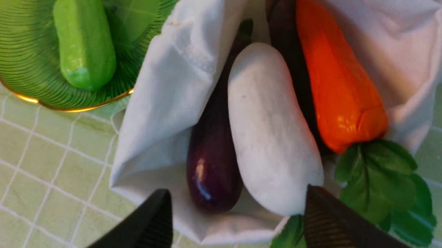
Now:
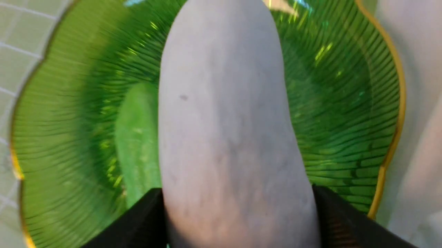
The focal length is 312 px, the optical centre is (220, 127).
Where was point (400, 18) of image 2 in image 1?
out of view
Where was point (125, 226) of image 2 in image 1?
on the gripper
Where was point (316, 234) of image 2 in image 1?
on the gripper
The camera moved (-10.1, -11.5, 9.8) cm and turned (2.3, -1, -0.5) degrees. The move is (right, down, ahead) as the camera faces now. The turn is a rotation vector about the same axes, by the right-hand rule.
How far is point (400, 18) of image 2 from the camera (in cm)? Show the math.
In image 1: out of view, so can't triangulate
Depth by eye ~ 20.7 cm
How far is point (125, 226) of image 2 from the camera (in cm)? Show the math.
In image 1: it moves with the camera, so can't triangulate
Depth by eye ~ 8.2 cm
